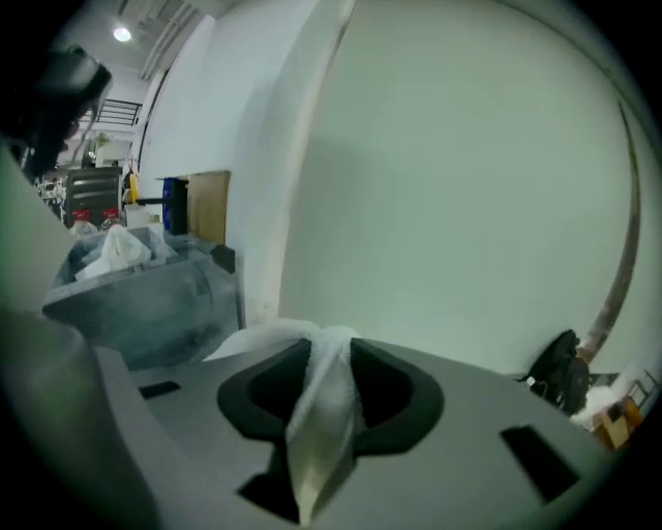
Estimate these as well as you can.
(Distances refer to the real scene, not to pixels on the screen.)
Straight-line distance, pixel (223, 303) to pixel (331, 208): 39.8 centimetres.
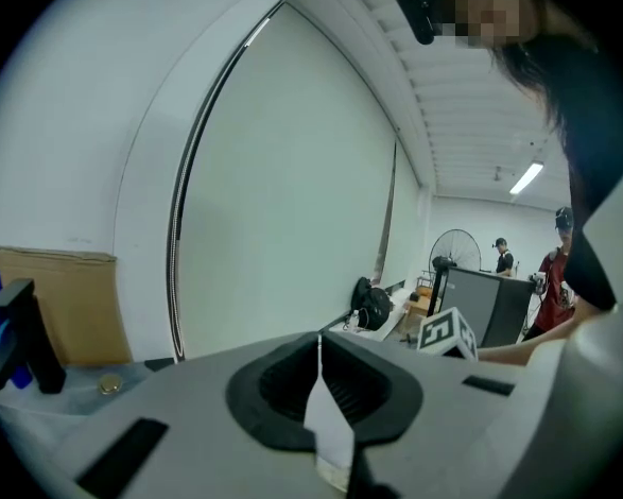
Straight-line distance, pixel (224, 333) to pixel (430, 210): 371.5 centimetres.
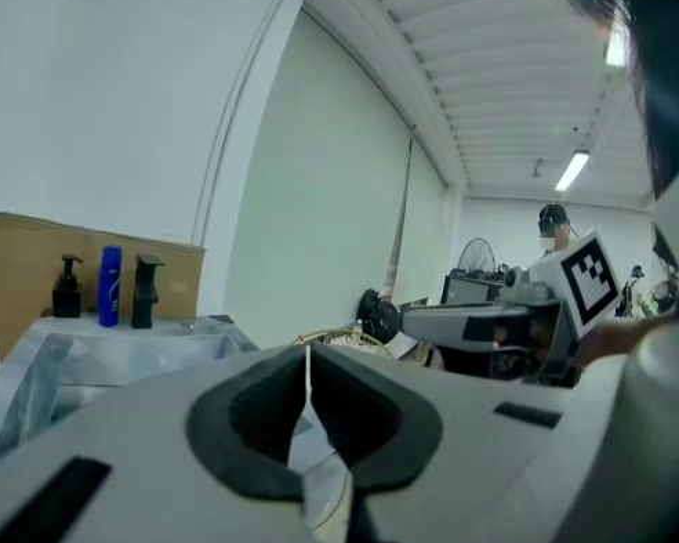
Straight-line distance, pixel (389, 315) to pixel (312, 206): 117.8 centimetres.
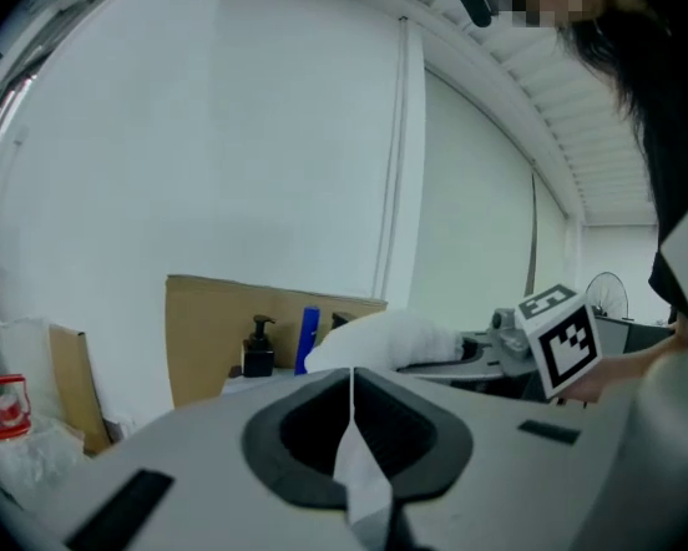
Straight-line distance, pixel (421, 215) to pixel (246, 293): 78.1 centimetres.
